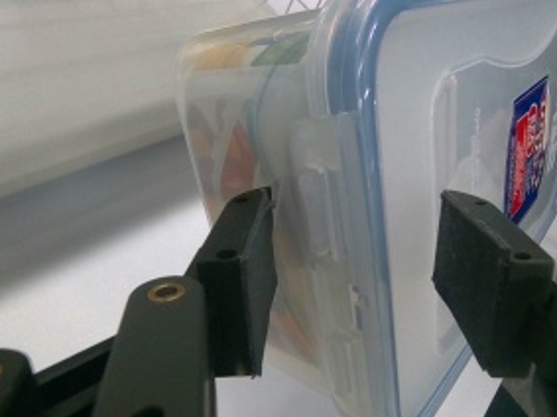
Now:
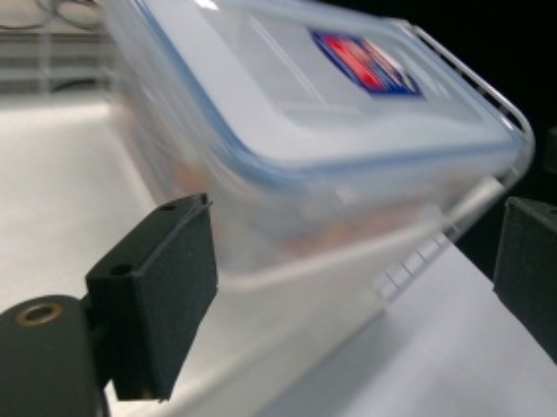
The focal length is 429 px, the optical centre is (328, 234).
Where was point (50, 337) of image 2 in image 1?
on the gripper
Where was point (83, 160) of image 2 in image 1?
out of view
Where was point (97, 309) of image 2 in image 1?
on the gripper
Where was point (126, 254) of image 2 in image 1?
on the gripper
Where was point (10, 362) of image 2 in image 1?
on the gripper
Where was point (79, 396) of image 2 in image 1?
on the gripper
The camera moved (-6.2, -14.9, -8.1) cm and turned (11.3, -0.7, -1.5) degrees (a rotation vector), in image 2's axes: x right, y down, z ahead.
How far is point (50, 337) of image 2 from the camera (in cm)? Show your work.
Same point in image 1: it moves with the camera, so can't triangulate
Depth by eye ≈ 6.4 cm
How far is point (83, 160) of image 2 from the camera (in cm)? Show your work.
Same point in image 1: out of view, so can't triangulate
Depth by eye ≈ 42.5 cm
